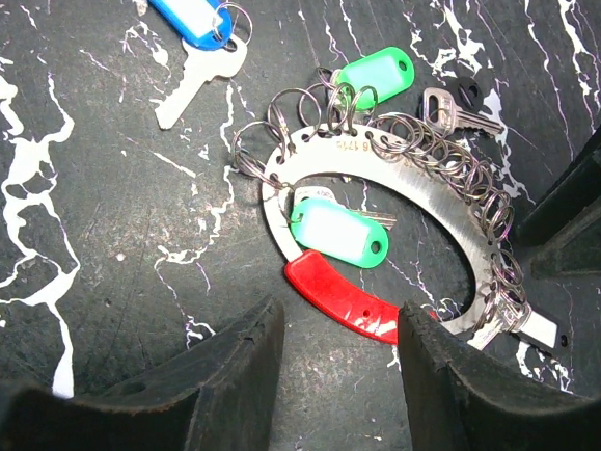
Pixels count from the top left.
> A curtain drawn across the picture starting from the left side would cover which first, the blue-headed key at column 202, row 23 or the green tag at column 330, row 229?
The blue-headed key
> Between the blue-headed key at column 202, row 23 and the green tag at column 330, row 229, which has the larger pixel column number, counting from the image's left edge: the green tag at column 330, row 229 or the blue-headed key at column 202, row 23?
The green tag
